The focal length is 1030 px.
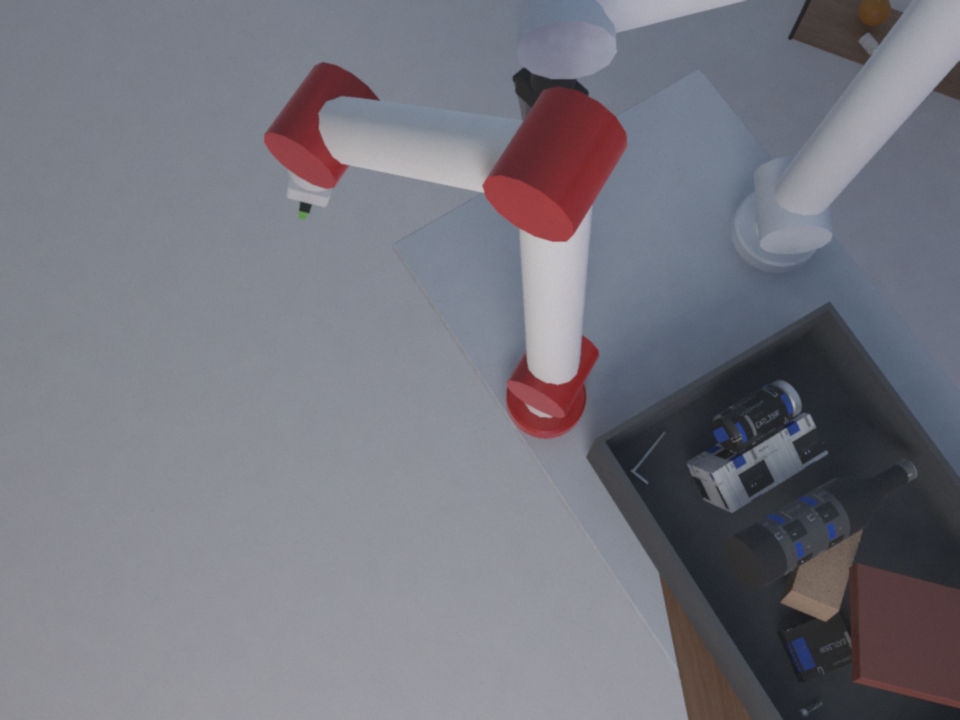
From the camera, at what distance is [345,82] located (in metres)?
1.079

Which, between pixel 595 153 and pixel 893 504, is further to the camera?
pixel 893 504

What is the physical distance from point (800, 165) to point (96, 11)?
207.0 centimetres

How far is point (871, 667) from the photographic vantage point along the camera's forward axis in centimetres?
131.1

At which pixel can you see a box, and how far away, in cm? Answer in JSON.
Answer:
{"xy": [756, 464], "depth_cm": 143.0}

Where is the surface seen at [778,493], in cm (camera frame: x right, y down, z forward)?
(43.9, 19.6, 151.6)

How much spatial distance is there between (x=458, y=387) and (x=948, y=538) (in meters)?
1.199

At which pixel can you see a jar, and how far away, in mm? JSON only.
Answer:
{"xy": [756, 416], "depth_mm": 1407}

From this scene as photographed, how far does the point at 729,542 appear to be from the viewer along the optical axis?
4.423 feet

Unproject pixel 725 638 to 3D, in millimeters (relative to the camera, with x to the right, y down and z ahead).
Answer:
(319, 362, 1340)

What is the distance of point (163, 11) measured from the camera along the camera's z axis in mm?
2734

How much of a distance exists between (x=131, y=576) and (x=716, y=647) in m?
1.416

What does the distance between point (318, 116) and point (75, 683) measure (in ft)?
5.422

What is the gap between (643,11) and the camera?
3.405ft

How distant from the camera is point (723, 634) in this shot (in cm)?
134.2

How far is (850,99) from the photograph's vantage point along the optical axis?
125.7cm

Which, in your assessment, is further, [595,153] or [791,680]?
[791,680]

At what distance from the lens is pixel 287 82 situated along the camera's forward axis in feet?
8.768

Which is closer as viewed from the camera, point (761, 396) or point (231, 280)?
point (761, 396)
